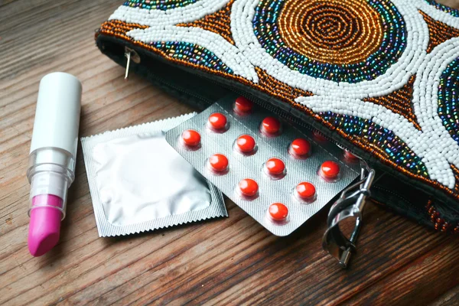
(1) What's the z-distance of the lipstick tube from the camera?
A) 18.6 inches
B) 38.6 inches
C) 26.8 inches
D) 12.9 inches
Solution: D)
(2) what is distance of pixel (226, 54) to the camera
A) 28.0 inches
B) 13.3 inches
Solution: B)
(3) I need the actual distance from the lipstick tube at (53, 157) to the silver blister foil at (258, 161), not the on-screen one.
A) 5.7 inches
B) 3.4 inches
Solution: B)
(4) How far does the silver blister foil at (258, 161) lie from the point of view of this shot?
A) 20.5 inches
B) 32.0 inches
C) 13.2 inches
Solution: C)
(5) Pixel (161, 122) is how far from the camera?
A) 24.6 inches
B) 43.2 inches
C) 14.0 inches
Solution: C)
(6) is pixel (13, 139) further away than 20 inches from cam
A) No
B) Yes
Solution: A)
